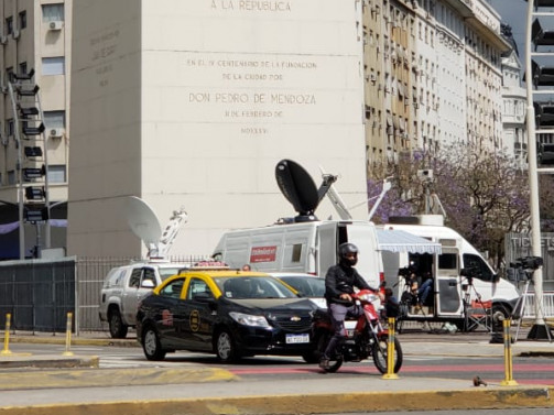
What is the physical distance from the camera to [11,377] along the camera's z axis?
659 inches

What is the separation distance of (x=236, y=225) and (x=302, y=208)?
8535 millimetres

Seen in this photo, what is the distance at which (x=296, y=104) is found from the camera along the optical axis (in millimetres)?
48478

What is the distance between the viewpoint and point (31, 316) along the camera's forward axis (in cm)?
4423

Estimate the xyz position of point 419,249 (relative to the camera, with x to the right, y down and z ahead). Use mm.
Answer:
(3841, 1133, 39414)

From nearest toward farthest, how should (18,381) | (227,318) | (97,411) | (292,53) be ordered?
(97,411), (18,381), (227,318), (292,53)

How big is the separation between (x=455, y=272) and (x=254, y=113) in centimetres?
1021

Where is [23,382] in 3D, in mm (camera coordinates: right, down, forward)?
(-2827, 1954, 16158)

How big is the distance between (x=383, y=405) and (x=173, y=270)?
19.9m

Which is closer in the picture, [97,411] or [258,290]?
[97,411]

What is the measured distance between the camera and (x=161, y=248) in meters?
40.9

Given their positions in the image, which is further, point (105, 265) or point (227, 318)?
point (105, 265)

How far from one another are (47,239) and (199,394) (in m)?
48.2

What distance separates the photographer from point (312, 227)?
108 feet

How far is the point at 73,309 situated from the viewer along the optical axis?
134 feet

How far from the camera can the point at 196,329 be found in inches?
911

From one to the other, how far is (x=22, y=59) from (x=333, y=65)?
3231cm

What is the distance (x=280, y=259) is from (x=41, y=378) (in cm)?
1765

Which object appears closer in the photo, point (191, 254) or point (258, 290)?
point (258, 290)

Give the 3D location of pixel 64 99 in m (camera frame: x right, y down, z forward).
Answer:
(-11.06, -5.62, 75.57)

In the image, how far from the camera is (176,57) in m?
46.5

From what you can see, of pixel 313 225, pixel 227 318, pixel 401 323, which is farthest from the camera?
pixel 401 323

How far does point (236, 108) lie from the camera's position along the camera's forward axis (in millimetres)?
47843
